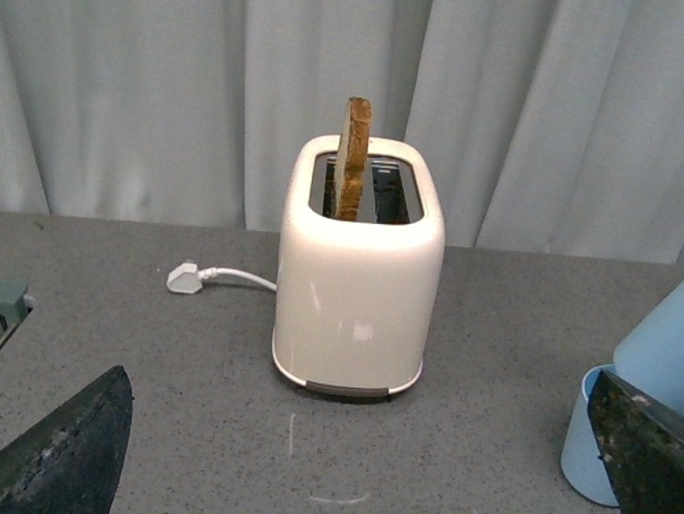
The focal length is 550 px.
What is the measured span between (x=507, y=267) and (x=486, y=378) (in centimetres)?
22.4

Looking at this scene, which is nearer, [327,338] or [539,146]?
[327,338]

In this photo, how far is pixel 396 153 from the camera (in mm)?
544

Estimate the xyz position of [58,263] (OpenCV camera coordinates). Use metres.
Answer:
(-0.340, 0.007, 0.635)

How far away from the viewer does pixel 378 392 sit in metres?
0.471

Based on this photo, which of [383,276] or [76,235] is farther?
[76,235]

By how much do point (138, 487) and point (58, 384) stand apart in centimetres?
14.2

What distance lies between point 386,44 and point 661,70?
299mm

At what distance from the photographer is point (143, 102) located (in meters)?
0.664

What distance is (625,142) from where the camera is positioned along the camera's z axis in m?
0.668

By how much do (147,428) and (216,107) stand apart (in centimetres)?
39.8

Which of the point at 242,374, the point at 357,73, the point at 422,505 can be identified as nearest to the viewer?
the point at 422,505

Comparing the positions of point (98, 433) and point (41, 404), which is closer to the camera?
point (98, 433)

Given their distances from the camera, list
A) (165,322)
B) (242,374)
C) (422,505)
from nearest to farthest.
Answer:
(422,505) → (242,374) → (165,322)

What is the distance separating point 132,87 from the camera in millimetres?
655

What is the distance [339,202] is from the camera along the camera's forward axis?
42.6 centimetres

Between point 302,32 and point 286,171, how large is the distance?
16.4 centimetres

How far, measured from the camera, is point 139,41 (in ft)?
2.057

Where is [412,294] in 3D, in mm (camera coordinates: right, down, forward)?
(54, 29, 427)

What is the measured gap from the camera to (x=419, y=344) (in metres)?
0.465

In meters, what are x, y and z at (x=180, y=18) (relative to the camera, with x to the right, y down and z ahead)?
(-0.180, -0.266, 0.613)

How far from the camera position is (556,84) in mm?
621

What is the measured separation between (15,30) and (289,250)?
468mm
